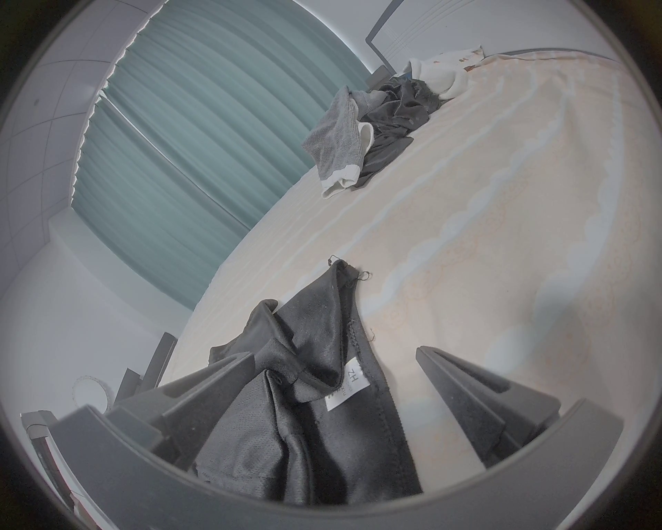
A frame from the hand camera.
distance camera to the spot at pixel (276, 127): 46.0 in
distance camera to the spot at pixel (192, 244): 63.8 in
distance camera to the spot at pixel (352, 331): 4.3 in
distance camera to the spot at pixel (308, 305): 5.5 in
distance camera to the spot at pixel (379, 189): 8.4 in
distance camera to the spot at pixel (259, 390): 4.2 in
